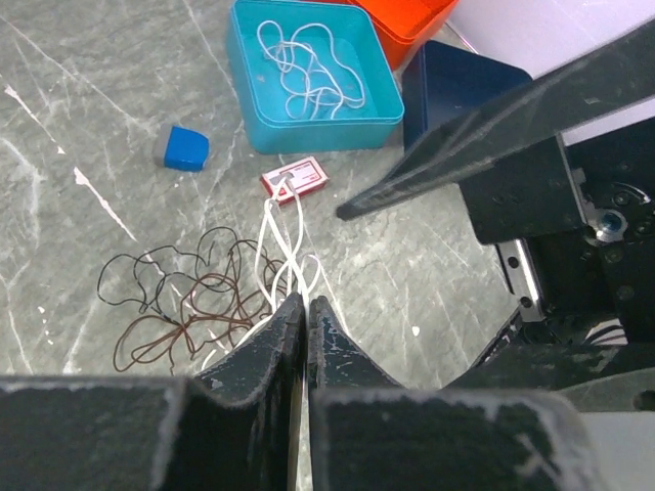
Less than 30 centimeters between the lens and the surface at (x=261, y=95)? No.
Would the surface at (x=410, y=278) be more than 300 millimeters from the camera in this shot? Yes.
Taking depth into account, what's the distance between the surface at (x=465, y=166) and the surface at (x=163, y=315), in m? 0.346
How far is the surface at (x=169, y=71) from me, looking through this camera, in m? 0.523
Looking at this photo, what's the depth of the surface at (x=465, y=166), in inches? 5.9
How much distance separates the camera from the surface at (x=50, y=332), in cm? 38.3
